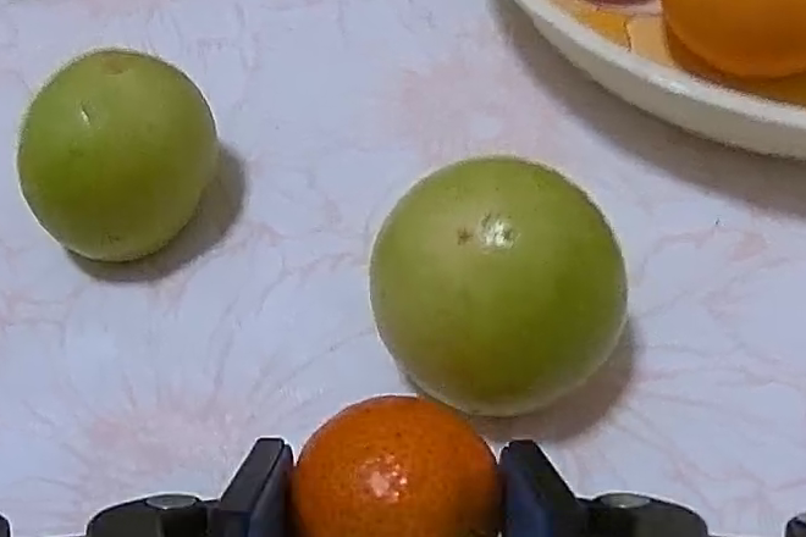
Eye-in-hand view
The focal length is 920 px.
Am I right that the apple at (x=496, y=269) is wider than 91 millimetres? Answer in JSON.
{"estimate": false}
